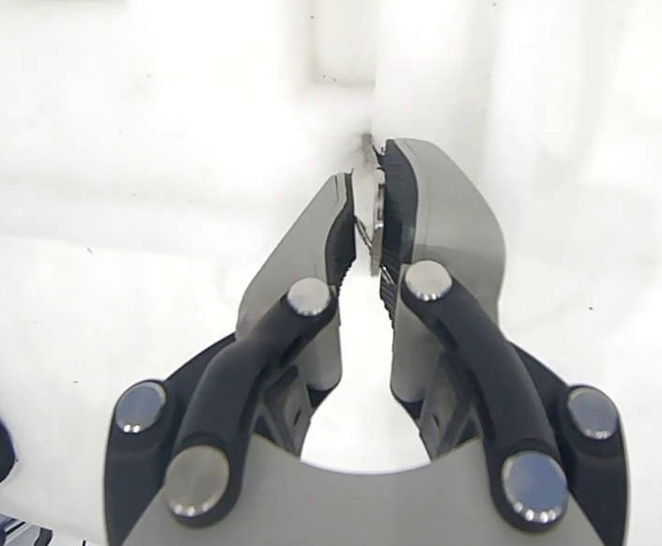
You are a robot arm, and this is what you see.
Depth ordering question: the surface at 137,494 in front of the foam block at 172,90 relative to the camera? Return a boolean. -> true
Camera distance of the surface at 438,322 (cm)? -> 7.6
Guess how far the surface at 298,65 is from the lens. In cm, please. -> 15.3
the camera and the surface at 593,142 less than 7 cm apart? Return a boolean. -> false
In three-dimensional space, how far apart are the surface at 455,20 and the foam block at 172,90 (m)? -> 0.110
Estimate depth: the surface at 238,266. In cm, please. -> 21.7
